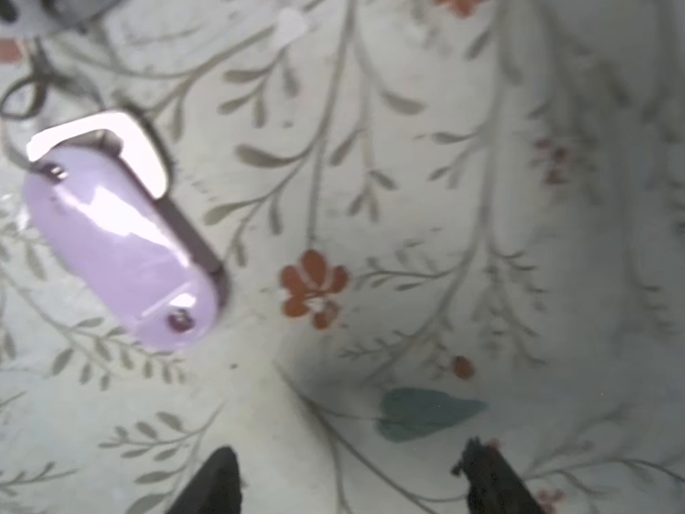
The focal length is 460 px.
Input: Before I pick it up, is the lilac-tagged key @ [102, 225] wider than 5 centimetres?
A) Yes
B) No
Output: B
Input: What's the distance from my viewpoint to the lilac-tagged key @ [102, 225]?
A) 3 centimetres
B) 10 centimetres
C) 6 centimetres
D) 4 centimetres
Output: B
